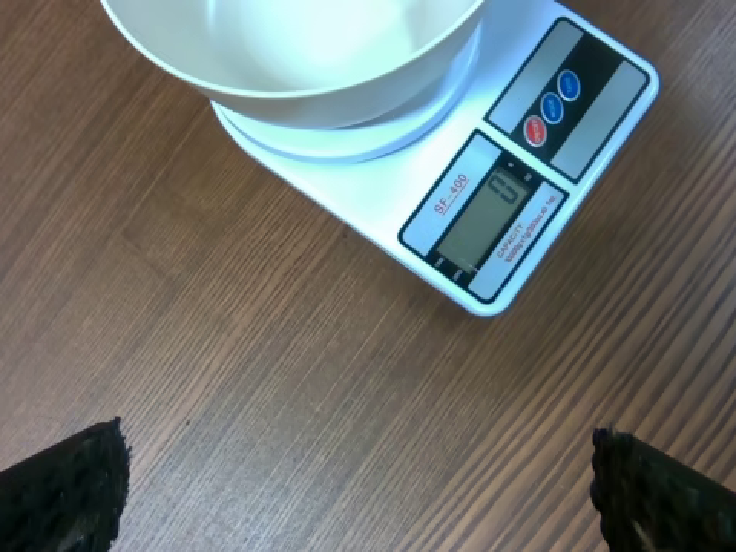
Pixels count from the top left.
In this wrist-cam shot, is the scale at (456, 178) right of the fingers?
Yes.
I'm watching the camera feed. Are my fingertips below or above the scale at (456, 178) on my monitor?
Below.
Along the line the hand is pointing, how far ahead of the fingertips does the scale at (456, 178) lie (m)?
0.166
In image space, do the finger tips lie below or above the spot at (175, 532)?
Above.
